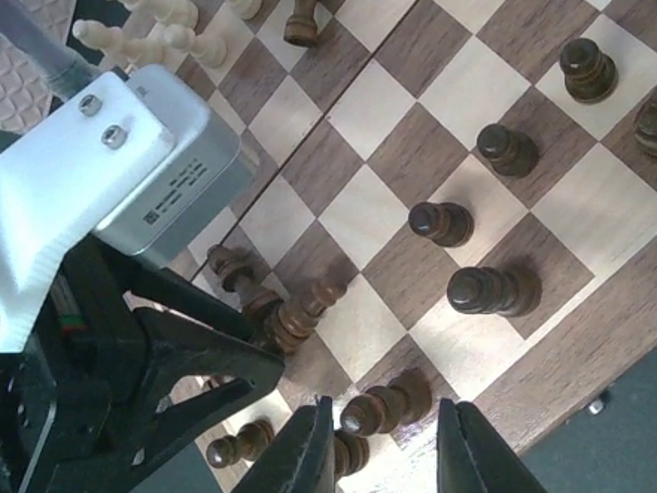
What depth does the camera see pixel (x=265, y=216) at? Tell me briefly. The estimated depth of pixel (x=265, y=216) from the camera is 9.9 in.
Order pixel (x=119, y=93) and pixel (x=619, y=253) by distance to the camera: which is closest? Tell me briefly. Measured from the camera, the closer of pixel (x=119, y=93) and pixel (x=619, y=253) is pixel (x=119, y=93).
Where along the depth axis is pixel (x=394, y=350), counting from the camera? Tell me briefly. Along the camera's viewing axis, pixel (x=394, y=350) is 8.4 in out.
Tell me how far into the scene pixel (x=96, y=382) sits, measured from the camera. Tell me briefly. The distance from the camera to pixel (x=96, y=382) is 5.6 in.
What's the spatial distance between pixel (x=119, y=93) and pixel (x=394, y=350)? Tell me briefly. Between pixel (x=119, y=93) and pixel (x=394, y=350), the distance is 5.0 in.
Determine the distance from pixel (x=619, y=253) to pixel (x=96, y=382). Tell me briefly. Pixel (x=619, y=253) and pixel (x=96, y=382) sit about 5.9 in from each other.
